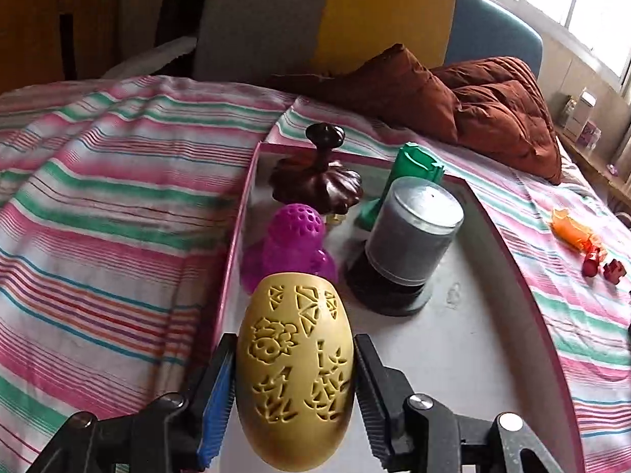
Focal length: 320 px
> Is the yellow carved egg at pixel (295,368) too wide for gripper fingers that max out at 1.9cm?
Yes.
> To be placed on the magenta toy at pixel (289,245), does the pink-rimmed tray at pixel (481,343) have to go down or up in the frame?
Up.
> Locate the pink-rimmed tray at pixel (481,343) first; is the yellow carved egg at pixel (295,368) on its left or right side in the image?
Left.
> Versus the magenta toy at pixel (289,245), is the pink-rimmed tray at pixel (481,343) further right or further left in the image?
Right.
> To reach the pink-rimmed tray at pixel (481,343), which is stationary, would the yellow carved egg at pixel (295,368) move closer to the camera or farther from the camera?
Farther.
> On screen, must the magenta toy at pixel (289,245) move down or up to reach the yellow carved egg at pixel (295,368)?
Down.
